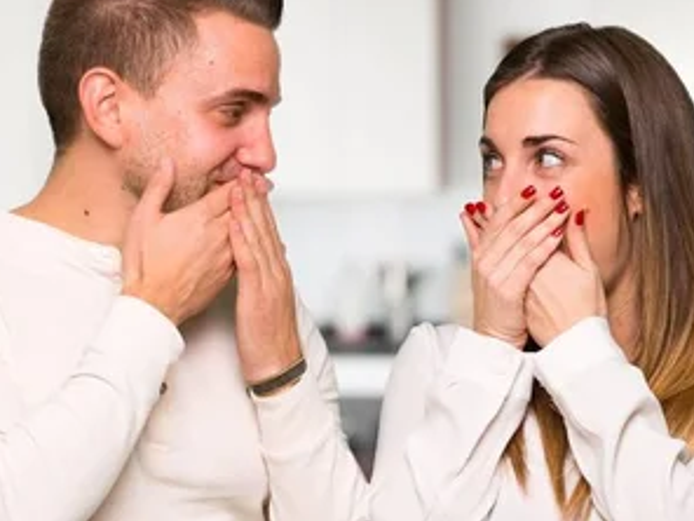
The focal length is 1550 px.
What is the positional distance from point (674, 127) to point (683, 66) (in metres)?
1.26

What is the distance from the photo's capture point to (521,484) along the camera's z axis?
63.5 inches

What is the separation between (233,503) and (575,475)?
1.18ft

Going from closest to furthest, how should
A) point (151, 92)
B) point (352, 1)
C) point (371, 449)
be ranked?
point (151, 92), point (371, 449), point (352, 1)

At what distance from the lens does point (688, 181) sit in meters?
1.68

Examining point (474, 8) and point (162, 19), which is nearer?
point (162, 19)

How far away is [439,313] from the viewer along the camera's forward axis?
609 cm

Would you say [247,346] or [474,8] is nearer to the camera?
[247,346]

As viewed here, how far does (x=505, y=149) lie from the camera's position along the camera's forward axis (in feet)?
5.35

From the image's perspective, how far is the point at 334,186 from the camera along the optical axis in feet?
18.4

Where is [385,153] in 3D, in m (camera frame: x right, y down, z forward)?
(0.14, -0.38, 5.56)

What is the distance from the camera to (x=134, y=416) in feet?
4.64

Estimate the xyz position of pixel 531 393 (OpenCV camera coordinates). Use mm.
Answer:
(195, 140, 1645)

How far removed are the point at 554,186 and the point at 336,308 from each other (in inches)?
176

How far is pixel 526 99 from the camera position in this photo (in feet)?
5.34

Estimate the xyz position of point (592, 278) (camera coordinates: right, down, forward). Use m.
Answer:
(0.25, 0.02, 1.61)

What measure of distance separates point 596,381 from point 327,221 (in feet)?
15.2

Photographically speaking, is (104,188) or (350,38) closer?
(104,188)

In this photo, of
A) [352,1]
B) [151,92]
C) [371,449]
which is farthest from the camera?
[352,1]

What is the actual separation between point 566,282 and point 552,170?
12cm

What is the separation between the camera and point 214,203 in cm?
154

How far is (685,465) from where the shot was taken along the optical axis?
61.0 inches

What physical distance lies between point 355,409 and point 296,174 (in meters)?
0.99
